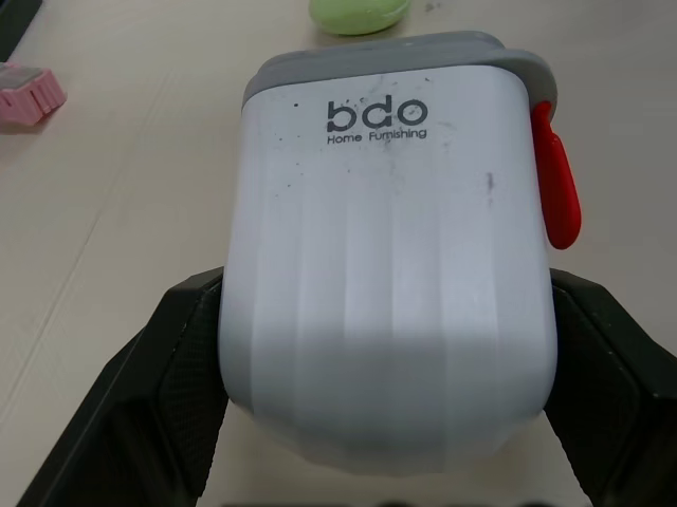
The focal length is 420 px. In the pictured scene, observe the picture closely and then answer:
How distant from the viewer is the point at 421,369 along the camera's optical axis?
6.4 centimetres

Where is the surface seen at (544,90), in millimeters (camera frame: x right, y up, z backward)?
(45, 36, -90)

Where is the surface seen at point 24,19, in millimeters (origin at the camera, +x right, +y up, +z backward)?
(-223, 166, -292)

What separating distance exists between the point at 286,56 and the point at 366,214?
0.153ft

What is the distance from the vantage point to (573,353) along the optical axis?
0.232 feet

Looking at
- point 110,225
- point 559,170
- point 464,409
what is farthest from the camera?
point 110,225

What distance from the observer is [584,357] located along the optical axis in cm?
6.8

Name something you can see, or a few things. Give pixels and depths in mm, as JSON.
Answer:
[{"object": "red latch", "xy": [553, 188], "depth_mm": 94}]

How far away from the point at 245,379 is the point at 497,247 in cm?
4.7

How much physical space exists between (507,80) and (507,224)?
3.2cm

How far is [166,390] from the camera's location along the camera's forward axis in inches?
2.37

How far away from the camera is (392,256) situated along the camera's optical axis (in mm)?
69

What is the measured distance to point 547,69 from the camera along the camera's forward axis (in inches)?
3.43

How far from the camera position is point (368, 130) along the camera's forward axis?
3.17 inches

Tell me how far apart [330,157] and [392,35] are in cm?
16.1

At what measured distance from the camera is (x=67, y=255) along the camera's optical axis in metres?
0.18

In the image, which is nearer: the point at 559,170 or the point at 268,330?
the point at 268,330

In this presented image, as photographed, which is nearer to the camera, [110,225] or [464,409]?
[464,409]
